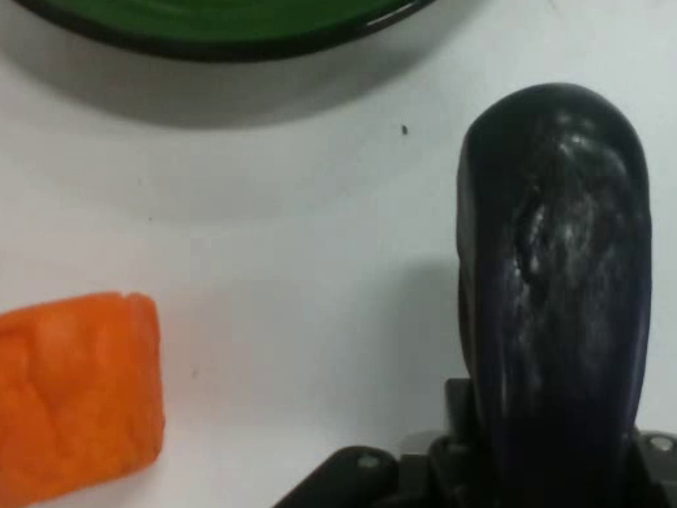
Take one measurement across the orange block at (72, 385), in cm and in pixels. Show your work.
Physical size ≈ 4.9 cm
Edge pixels: (72, 297), (72, 490)
Apparent size = 490 - 297 = 193 px
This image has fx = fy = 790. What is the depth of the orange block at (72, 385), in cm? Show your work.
Depth = focal length × physical size / apparent size = 790 × 4.9 / 193 = 20.1 cm
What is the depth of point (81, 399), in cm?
19.8
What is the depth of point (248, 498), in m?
0.229
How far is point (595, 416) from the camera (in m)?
0.133
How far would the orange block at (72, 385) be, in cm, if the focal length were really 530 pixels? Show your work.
Depth = focal length × physical size / apparent size = 530 × 4.9 / 193 = 13.5 cm
